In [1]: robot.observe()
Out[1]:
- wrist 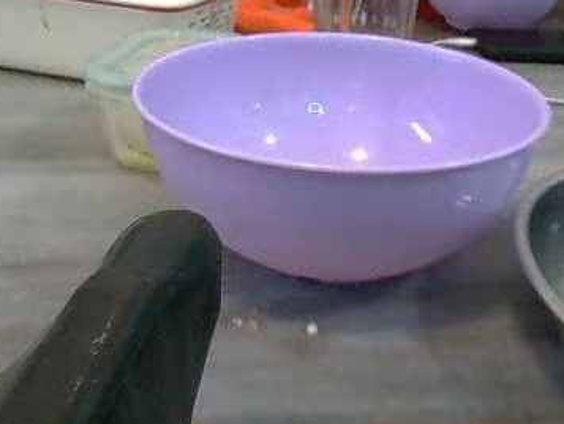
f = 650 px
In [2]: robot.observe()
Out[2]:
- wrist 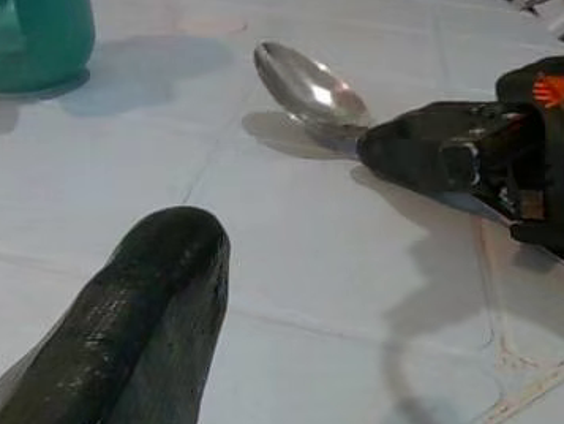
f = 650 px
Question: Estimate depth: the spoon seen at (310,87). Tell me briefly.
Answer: Roughly 0.290m.

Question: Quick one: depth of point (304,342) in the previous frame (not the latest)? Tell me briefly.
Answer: Its depth is about 0.199m.

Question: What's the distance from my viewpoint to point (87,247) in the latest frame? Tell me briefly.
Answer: 0.225m.

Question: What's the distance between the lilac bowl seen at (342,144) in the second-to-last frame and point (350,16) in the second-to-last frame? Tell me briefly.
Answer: It's about 0.150m.

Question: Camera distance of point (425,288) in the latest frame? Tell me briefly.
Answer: Point (425,288) in the latest frame sits about 0.205m away.

